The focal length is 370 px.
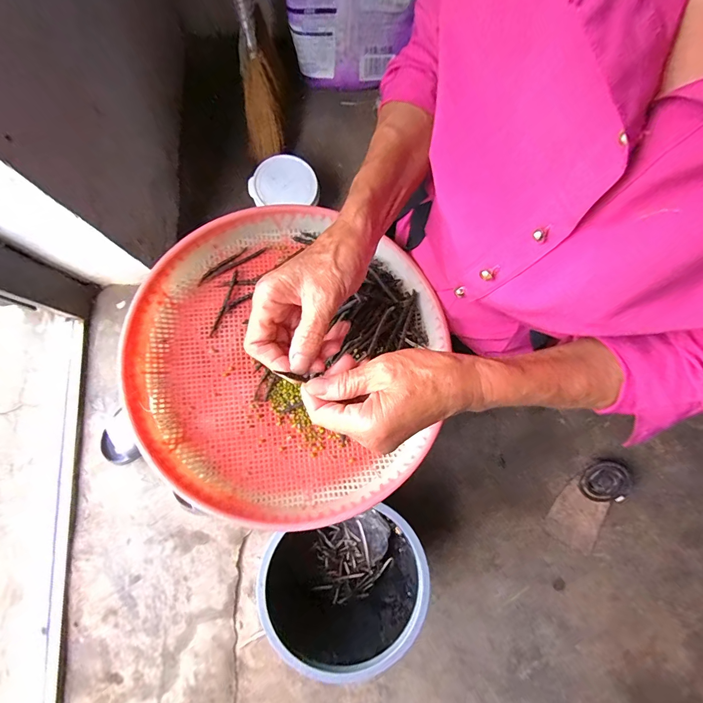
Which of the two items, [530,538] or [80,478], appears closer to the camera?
[80,478]

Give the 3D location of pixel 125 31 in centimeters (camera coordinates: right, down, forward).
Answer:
(-39.0, -55.1, 63.3)

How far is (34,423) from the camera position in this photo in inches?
31.33

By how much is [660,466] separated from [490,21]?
100.6cm

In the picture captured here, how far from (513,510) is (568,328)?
726 mm

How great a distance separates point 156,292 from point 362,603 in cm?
65.1

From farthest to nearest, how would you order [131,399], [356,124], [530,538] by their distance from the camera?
[356,124]
[530,538]
[131,399]

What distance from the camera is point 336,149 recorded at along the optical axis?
1.000 m

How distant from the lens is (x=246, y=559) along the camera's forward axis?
79.2 cm

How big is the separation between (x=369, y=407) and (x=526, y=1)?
0.817ft

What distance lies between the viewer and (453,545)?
32.51 inches

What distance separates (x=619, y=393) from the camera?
27.9 centimetres

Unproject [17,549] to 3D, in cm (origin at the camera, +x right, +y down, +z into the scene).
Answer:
(-68.3, 40.4, 75.0)

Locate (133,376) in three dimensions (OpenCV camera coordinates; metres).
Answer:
(-0.227, 0.026, 0.383)

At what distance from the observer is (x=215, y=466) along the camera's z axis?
0.409 metres

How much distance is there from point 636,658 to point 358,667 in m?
0.669

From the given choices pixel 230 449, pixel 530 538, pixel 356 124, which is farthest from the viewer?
pixel 356 124

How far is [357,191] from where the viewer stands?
29.7 centimetres

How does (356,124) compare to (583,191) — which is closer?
(583,191)

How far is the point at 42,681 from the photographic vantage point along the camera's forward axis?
70.1 cm

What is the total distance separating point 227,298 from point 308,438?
19.1 centimetres

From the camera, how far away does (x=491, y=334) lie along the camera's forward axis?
0.423m

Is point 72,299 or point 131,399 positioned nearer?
point 131,399
